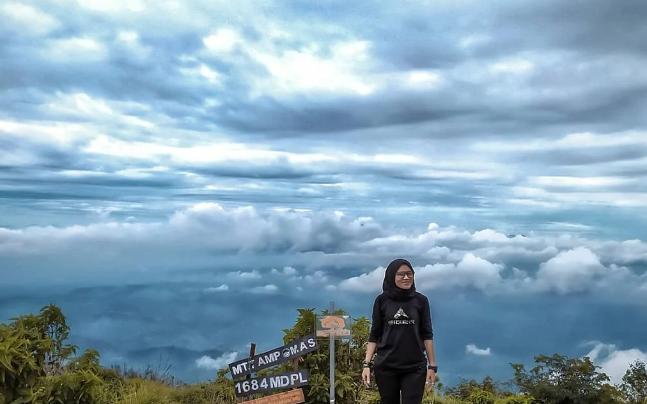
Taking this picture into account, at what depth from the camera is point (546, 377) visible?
28.8 feet

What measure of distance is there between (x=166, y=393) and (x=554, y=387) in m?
5.84

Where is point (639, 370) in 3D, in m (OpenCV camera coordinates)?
(5.25, 2.81, 10.06)

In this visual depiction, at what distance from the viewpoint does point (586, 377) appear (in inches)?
337

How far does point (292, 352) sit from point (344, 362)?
0.84 metres

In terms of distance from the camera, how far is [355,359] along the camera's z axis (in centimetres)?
825

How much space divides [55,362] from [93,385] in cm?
103

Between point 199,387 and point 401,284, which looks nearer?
point 401,284

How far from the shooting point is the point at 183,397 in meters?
9.87

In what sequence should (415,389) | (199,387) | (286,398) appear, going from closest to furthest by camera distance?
(415,389), (286,398), (199,387)

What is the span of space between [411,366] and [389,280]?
92cm

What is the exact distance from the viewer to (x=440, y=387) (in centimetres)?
998

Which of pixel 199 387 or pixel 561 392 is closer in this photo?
pixel 561 392

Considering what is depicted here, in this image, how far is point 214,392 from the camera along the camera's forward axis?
9864mm

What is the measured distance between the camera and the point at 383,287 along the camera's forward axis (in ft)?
21.6

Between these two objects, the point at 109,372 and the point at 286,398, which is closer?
the point at 286,398

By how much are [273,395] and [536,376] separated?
3971 millimetres

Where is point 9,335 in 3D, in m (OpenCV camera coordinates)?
(-3.85, 1.65, 7.46)

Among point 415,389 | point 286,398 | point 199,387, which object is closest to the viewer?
point 415,389

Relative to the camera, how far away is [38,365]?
24.3 feet

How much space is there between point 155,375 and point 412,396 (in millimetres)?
6268

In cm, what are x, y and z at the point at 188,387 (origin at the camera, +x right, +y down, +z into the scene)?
(-231, 318, 1041)

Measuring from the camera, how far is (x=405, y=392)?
631cm
